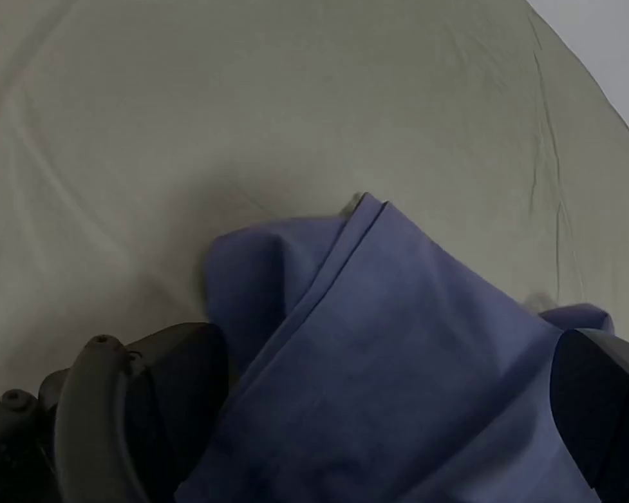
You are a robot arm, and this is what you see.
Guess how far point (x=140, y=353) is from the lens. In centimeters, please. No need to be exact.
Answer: 8 cm
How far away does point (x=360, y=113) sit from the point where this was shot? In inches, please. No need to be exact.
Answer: 7 in
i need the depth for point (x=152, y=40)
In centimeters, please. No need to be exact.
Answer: 13 cm
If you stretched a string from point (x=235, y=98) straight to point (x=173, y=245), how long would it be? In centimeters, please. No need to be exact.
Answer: 7 cm
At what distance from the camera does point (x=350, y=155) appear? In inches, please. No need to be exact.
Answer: 7 in
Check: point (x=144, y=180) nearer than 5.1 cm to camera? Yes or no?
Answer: No
